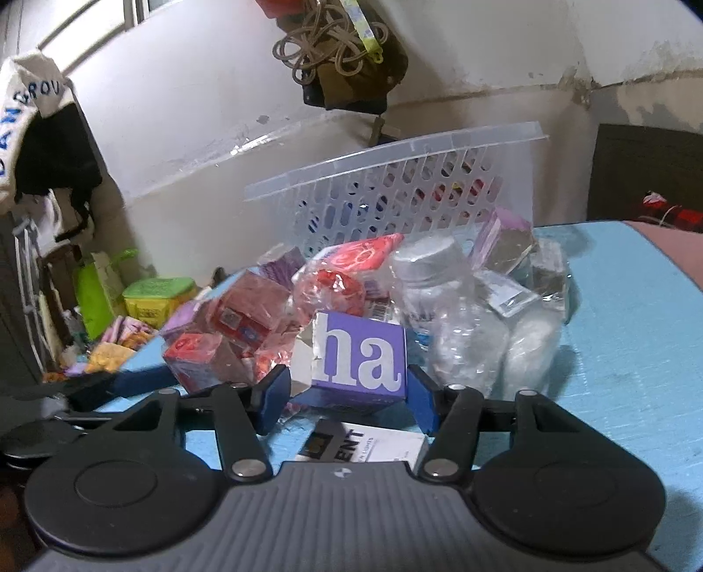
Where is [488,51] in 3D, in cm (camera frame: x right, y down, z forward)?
(46.7, -80.0, 78.5)

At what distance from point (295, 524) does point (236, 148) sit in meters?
1.09

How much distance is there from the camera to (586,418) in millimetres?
119

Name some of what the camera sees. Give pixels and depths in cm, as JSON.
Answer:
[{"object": "white leaflet", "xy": [365, 445], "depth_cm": 13.8}, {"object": "basket", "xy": [395, 193], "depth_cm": 26.1}, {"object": "grey cap", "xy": [425, 260], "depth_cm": 16.2}]

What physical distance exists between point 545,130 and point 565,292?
3.438ft

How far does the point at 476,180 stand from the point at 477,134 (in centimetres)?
3.9

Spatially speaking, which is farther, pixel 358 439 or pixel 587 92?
pixel 587 92

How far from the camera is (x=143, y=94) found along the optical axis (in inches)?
33.14

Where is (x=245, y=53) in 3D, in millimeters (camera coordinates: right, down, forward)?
(-329, -777, 811)

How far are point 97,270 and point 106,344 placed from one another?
29.5 centimetres

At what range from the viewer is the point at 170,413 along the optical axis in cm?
7.4

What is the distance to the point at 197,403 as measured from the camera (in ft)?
0.28

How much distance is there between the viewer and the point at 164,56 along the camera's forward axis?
78.8 centimetres

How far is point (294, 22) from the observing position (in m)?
0.75

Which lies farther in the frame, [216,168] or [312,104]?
[216,168]

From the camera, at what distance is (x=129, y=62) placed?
2.549 feet

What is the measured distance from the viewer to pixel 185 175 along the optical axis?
0.97 m

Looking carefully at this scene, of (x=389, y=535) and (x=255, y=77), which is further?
(x=255, y=77)
